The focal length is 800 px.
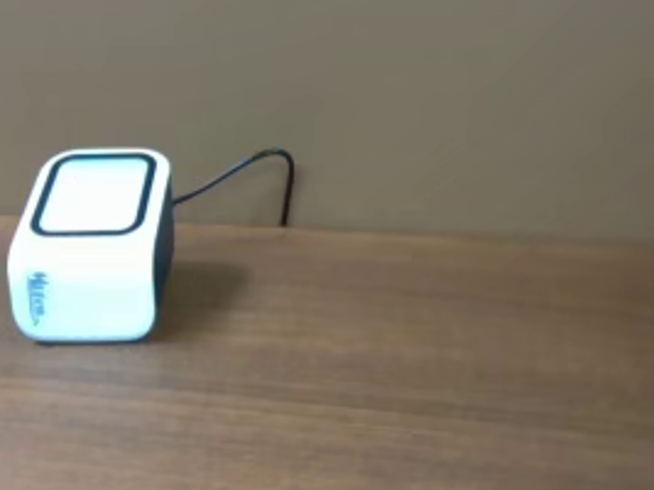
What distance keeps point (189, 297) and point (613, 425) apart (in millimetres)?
286

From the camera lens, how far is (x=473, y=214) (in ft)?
2.069

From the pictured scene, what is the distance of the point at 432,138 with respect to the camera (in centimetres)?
60.7

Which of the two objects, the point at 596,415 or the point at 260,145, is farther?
the point at 260,145

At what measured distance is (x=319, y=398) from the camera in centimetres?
44.1

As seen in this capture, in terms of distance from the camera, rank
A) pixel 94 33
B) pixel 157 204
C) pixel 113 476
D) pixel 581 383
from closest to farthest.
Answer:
1. pixel 113 476
2. pixel 581 383
3. pixel 157 204
4. pixel 94 33

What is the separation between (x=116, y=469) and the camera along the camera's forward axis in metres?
0.389

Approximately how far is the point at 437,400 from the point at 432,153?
236 mm

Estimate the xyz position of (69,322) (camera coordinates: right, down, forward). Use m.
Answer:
(-0.159, 0.048, 0.489)

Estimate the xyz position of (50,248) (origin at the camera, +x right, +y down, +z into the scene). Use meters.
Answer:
(-0.168, 0.002, 0.482)

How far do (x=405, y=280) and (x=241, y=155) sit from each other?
17.3 cm

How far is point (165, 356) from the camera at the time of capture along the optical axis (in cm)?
48.1

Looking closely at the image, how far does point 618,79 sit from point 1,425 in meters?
0.461

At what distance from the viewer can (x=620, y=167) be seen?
595mm

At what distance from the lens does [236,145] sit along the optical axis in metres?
0.636

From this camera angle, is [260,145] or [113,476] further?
[260,145]

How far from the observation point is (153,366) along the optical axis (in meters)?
0.473

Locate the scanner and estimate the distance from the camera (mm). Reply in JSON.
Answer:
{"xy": [91, 246], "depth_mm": 482}
